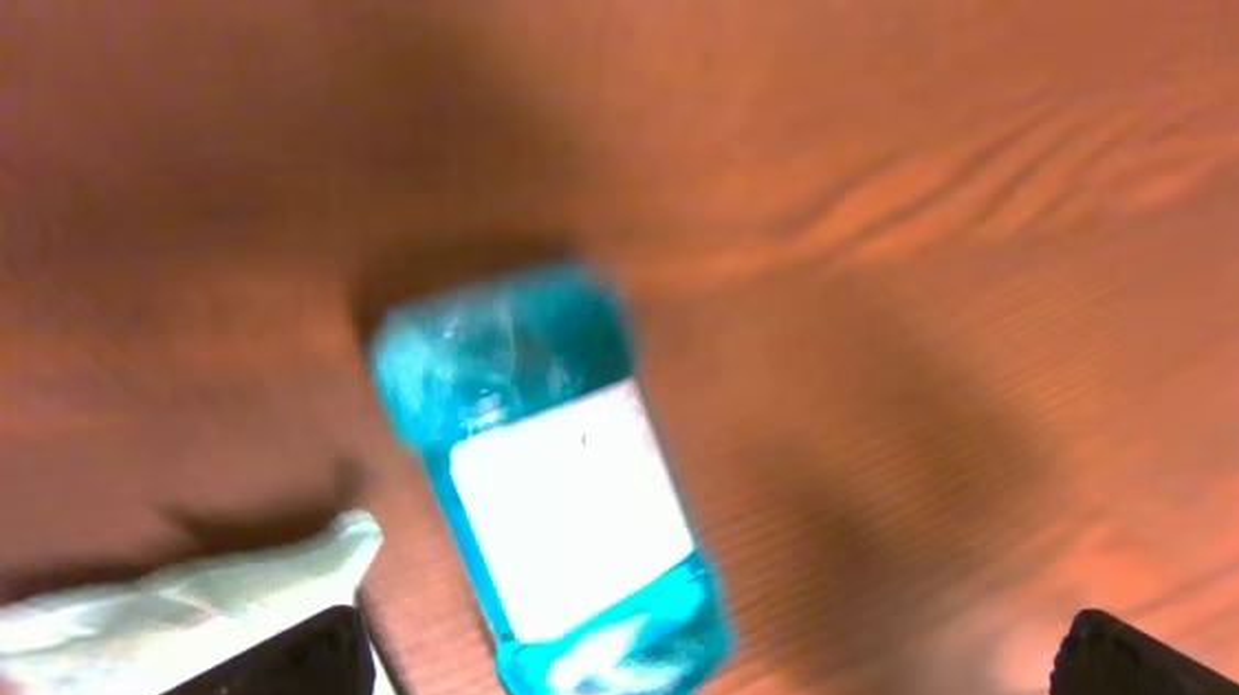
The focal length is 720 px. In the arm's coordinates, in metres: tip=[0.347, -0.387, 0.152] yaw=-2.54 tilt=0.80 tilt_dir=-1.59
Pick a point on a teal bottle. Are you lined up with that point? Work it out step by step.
Teal bottle: at (500, 355)
Where the gripper would land, going straight down: (477, 576)
Gap right in the picture: about 0.001 m
Gap up in the picture: about 0.061 m
Picture right, in the arm's axes = (cos(yaw), sin(yaw)) = (cos(-2.54), sin(-2.54)) = (-0.824, -0.566)
Picture up, in the arm's axes = (-sin(yaw), cos(yaw)) = (0.566, -0.824)
Move = gap right * picture right + gap up * picture up = 0.001 * (-0.824, -0.566) + 0.061 * (0.566, -0.824) = (0.034, -0.051) m
Target = tip + move = (0.347, -0.387) + (0.034, -0.051) = (0.381, -0.438) m
Distance to move = sqrt(0.034^2 + (-0.051)^2) = 0.061 m
Lined up (within 0.02 m)? 0.061 >= 0.02, so no
